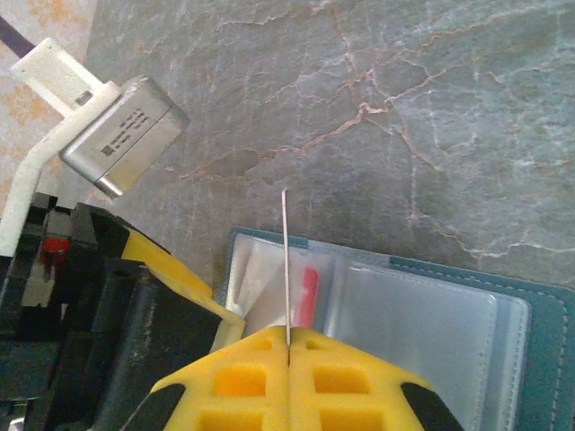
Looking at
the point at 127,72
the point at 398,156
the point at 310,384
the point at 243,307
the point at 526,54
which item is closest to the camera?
the point at 310,384

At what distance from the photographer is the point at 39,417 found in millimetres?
111

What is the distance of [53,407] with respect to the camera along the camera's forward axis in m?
0.11

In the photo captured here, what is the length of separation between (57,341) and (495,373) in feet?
0.45

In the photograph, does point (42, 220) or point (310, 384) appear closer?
point (310, 384)

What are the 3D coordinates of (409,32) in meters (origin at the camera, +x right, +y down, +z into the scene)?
(0.048, -0.074, 0.142)

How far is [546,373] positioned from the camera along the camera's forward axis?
0.329 ft

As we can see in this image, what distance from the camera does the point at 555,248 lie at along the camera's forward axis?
0.338ft

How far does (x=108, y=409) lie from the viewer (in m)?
0.12

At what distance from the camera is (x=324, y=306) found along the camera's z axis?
15.5cm

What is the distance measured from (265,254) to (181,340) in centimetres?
6.4

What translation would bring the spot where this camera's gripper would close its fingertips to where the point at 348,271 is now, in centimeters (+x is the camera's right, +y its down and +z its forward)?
(2.3, -1.0, 5.4)

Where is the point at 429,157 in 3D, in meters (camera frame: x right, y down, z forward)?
(0.052, -0.021, 0.132)

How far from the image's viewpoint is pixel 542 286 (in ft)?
0.34

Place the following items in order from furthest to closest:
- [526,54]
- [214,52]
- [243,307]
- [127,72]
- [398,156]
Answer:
[127,72] > [214,52] > [243,307] > [398,156] > [526,54]

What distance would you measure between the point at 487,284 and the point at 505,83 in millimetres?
67

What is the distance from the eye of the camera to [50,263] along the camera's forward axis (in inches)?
4.62

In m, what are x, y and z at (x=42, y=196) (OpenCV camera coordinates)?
(-0.124, -0.008, 0.173)

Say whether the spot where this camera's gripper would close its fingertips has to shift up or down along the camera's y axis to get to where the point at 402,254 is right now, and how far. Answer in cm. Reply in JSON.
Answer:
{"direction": "up", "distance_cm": 1.9}

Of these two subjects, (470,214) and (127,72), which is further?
(127,72)

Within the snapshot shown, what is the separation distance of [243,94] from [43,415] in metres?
0.18

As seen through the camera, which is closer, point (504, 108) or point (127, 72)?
point (504, 108)

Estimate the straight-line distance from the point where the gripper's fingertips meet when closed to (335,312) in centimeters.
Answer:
6.1

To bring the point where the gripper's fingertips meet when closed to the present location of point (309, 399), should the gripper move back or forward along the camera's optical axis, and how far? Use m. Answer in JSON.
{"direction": "back", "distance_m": 0.034}

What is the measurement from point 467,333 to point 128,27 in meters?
0.40

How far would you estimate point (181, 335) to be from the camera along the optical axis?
13.0cm

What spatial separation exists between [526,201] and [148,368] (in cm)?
13.9
